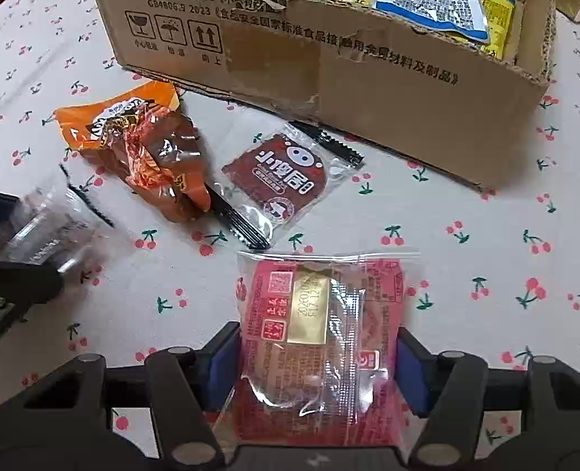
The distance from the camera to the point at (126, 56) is 23.9 cm.
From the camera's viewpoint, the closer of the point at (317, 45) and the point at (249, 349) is the point at (249, 349).
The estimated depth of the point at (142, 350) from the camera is 16.5 cm.
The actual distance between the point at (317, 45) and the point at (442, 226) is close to 10.4 cm.
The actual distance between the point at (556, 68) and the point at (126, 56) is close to 31.6 cm.
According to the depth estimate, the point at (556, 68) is 25.6 cm from the camera.
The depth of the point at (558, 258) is 18.0 cm.
